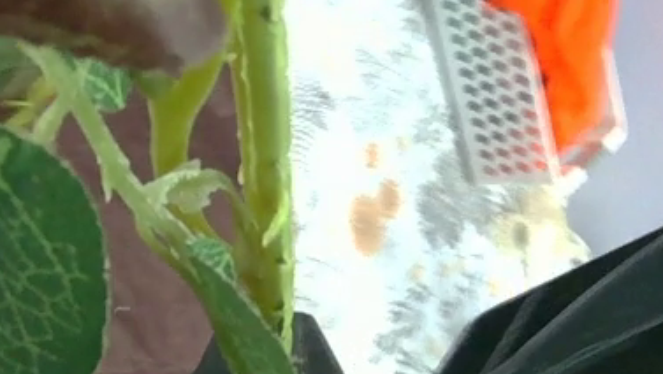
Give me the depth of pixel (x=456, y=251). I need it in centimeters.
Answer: 67.0
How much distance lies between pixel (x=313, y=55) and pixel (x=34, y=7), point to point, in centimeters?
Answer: 47.9
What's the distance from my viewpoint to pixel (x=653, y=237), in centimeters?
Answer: 20.6
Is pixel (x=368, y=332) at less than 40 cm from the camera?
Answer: No.
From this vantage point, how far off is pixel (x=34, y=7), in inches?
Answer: 2.6
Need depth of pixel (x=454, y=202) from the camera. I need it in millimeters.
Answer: 679
